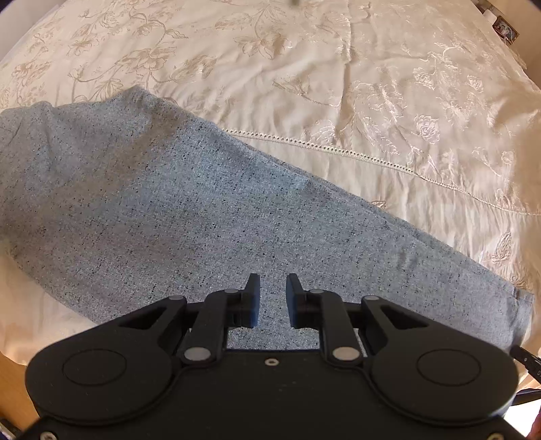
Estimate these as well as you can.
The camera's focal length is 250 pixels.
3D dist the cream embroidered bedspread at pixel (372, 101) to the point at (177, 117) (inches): 10
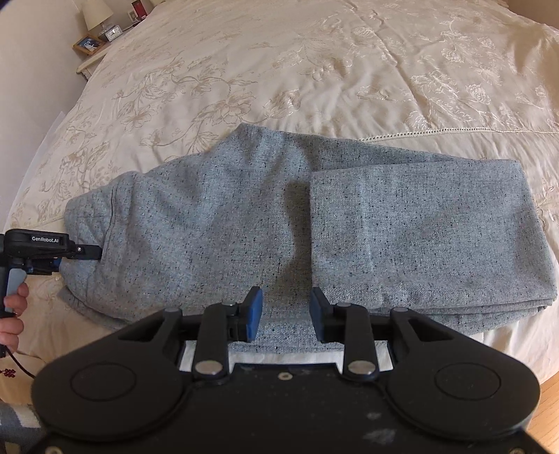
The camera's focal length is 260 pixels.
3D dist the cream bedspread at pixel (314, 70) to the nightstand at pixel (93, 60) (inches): 71
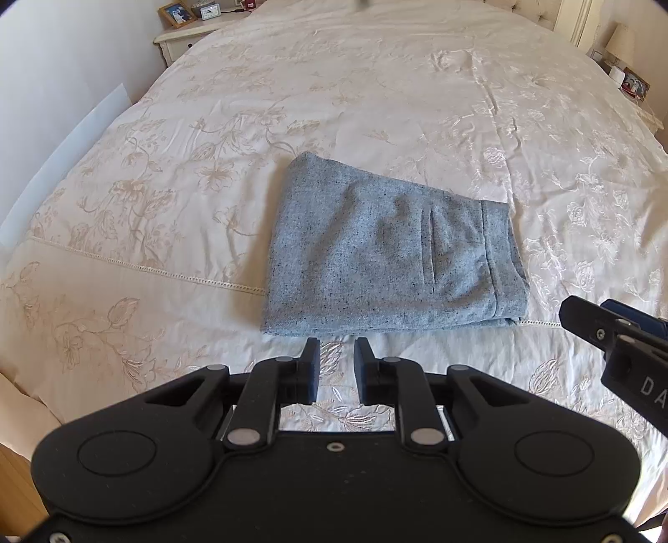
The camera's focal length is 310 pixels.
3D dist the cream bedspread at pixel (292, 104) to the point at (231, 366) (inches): 20
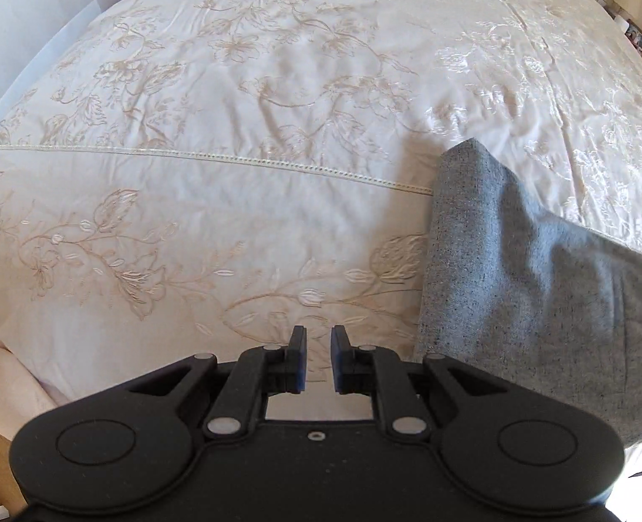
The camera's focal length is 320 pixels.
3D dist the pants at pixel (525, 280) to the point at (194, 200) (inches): 12
